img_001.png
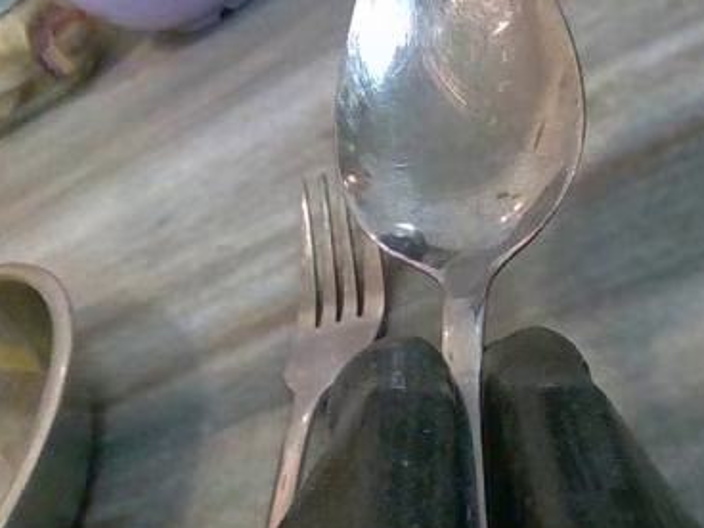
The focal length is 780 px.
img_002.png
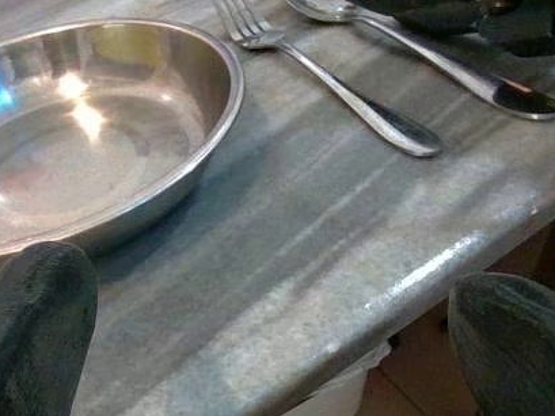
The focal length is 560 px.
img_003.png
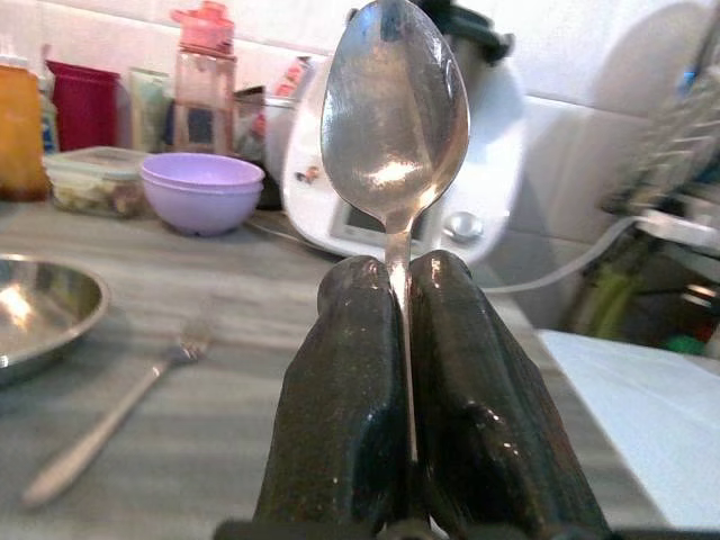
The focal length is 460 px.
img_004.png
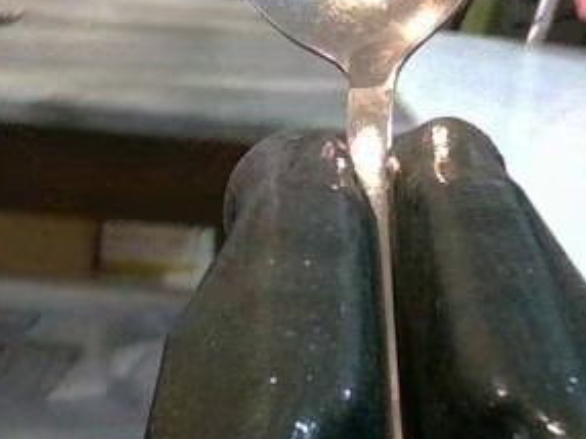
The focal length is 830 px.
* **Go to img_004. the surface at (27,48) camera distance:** 562 mm.
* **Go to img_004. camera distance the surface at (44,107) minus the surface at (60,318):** -540 mm.
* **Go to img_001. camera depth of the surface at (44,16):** 396 mm.
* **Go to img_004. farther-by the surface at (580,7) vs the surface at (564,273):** 706 mm.
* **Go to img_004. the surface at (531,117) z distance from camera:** 590 mm.
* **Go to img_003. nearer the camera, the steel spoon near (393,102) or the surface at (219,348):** The steel spoon near (393,102).
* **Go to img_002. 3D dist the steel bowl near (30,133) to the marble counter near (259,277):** 133 mm.
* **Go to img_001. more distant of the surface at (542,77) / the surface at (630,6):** The surface at (630,6).
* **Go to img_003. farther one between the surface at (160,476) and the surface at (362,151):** The surface at (160,476).
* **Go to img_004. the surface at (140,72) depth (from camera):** 550 mm.
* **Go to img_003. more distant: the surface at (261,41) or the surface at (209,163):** The surface at (261,41).
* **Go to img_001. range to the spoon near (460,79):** 123 mm.
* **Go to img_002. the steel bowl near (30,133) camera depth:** 238 mm.
